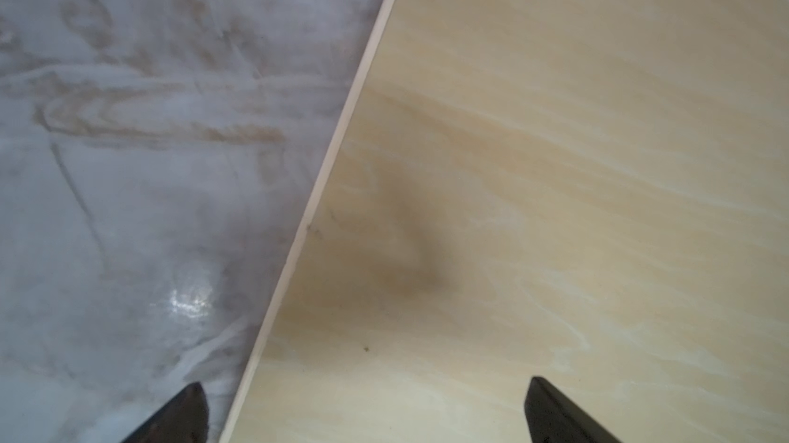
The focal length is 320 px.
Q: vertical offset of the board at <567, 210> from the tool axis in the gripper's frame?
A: Up 2.8 cm
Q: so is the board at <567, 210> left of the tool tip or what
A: No
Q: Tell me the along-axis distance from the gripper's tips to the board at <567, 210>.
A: ~6.3 cm
